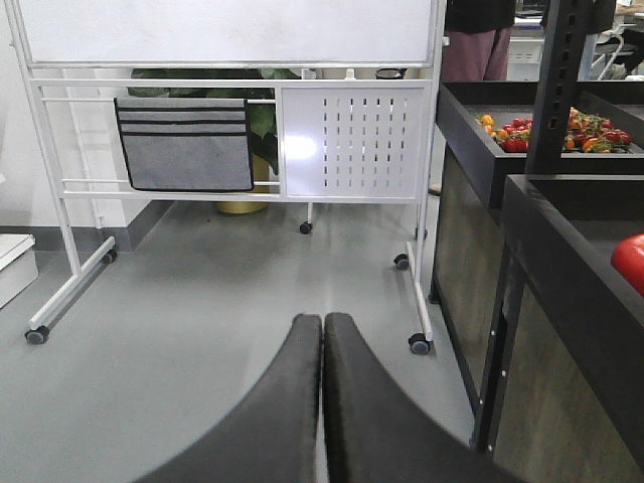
For this photo, is pixel 623,90 or pixel 251,292 closer to the camera? -> Pixel 623,90.
For this photo, is pixel 391,34 or pixel 586,393 closer to the camera? -> Pixel 586,393.
For this photo, is pixel 24,425 or pixel 502,108 closer to the camera? -> Pixel 24,425.
camera to pixel 95,22 distance pls
In m, please. -> 1.4 meters.
Pixel 502,108 to pixel 623,90, how far, in m? -> 0.3 meters.
Estimate the true distance between pixel 24,425 and pixel 95,22. In m, please. -> 1.1 meters.
